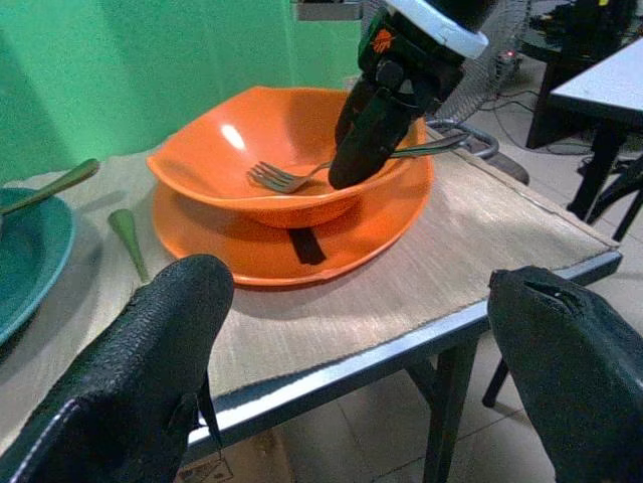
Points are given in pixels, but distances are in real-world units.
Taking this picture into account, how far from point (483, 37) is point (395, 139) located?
0.068 meters

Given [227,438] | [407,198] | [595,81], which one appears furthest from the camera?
[595,81]

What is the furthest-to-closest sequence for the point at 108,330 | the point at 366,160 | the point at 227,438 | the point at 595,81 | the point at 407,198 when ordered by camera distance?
the point at 595,81 > the point at 407,198 > the point at 366,160 > the point at 227,438 > the point at 108,330

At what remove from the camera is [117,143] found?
16.32 inches

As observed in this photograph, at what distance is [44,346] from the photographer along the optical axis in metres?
0.235

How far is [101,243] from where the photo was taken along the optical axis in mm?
308

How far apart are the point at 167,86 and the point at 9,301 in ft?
0.810

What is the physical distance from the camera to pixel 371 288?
24.6cm

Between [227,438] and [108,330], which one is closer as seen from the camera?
[108,330]

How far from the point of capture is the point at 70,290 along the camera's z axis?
0.269m

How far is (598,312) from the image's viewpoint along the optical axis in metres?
0.070

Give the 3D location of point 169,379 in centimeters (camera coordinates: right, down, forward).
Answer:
(-2.6, 2.3, 6.8)

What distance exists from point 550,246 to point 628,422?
23.0 cm

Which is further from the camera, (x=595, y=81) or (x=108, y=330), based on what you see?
(x=595, y=81)

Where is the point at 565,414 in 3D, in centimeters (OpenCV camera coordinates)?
(4.2, 3.0, 7.1)

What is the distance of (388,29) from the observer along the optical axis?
205mm

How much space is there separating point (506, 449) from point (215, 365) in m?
0.776

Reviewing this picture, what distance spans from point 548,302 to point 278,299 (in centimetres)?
18.4

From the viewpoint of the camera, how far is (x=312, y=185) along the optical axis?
32.3cm

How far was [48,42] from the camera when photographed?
1.148 feet

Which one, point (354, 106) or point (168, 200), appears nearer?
point (354, 106)

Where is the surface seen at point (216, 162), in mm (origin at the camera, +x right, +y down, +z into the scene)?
(-84, -61, 318)

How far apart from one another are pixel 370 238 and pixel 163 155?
151 millimetres
